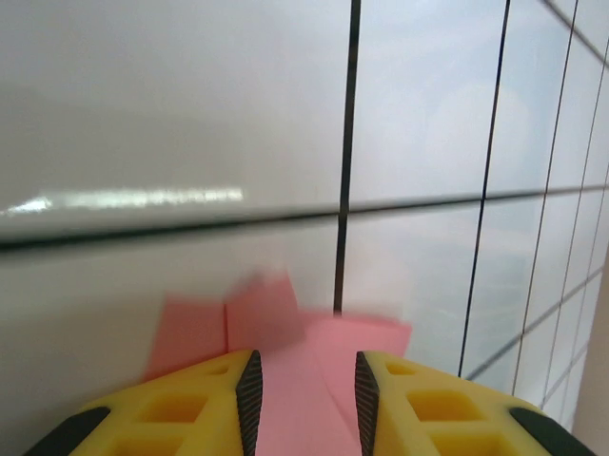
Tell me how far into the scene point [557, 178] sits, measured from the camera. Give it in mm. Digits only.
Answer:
257
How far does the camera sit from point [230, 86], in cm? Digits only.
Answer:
8.0
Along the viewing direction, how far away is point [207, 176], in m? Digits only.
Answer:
0.080
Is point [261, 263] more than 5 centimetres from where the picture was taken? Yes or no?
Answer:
Yes.
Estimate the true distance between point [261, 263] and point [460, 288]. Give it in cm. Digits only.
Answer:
12.0
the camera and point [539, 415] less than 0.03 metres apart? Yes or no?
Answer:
No.
